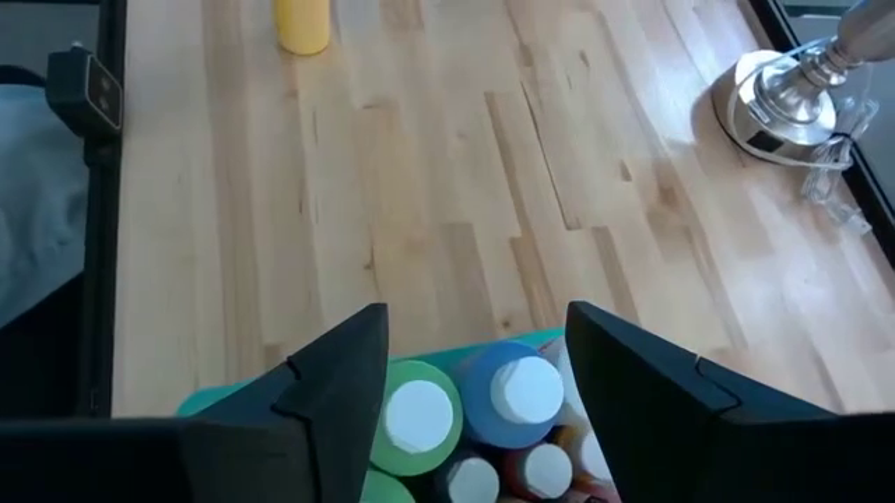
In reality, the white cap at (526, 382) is 1.2 inches wide.
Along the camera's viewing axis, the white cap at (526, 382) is 7.5 inches out.
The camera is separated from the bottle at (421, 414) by 7.0 inches.
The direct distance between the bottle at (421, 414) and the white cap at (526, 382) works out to 1.8 inches.
